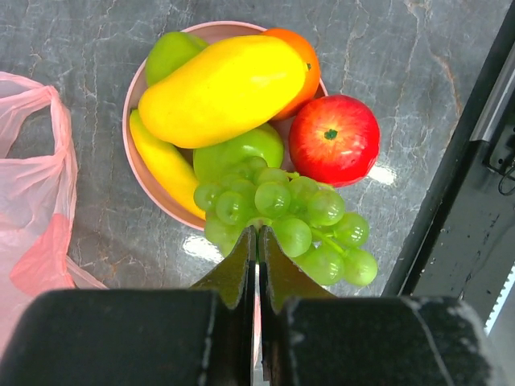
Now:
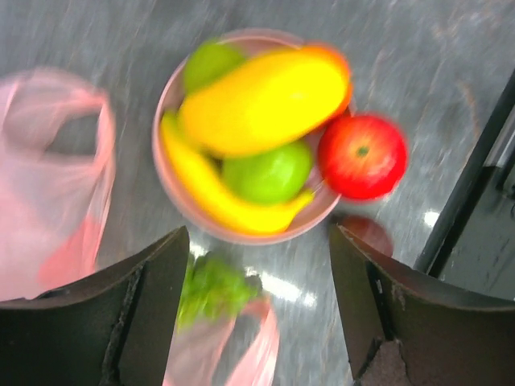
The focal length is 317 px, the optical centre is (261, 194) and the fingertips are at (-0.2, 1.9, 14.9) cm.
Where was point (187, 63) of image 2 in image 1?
[149, 56]
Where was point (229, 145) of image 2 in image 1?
[192, 134]
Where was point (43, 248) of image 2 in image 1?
[16, 246]
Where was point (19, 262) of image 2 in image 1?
out of view
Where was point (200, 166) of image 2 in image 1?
[169, 157]
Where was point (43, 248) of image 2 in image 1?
[15, 245]
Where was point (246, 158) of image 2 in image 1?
[212, 146]
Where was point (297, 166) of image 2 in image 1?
[267, 152]
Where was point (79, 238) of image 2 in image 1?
[50, 234]
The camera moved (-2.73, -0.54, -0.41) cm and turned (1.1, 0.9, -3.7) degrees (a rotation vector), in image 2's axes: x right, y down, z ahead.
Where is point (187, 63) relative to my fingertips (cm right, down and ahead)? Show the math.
In image 1: (149, 56)
Lens distortion: small
Corrected for the turn = (149, 56) rotated by (-1.1, -0.9, 3.7) degrees = (153, 55)
Disparity in x = 153 - 187 = -34 px
Pixels from centre = 153 - 261 = -108 px
Depth = (focal length · move right - pixels from centre · move ahead) / disparity = (317 · (-2.73) - (-108) · (-0.41)) / (-34) = (-865.41 - 44.28) / (-34) = -909.69 / (-34) = 26.8 cm
Right of the camera ≈ -6.4 cm
Down from the camera ≈ -11.1 cm
Offset = (right, down, depth) - fingertips = (-6.4, -11.1, 26.8) - (-0.2, 1.9, 14.9) = (-6.2, -13.0, 11.9) cm
Would the fingertips close on that exact spot? no
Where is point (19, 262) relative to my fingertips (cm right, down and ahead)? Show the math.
In image 1: out of view, so can't triangulate
Depth by eye ≈ 25.1 cm
Right of the camera ≈ -19.5 cm
Down from the camera ≈ 5.5 cm
Offset = (right, down, depth) - fingertips = (-19.5, 5.5, 25.1) - (-0.2, 1.9, 14.9) = (-19.3, 3.6, 10.2) cm
Would the fingertips close on that exact spot? no
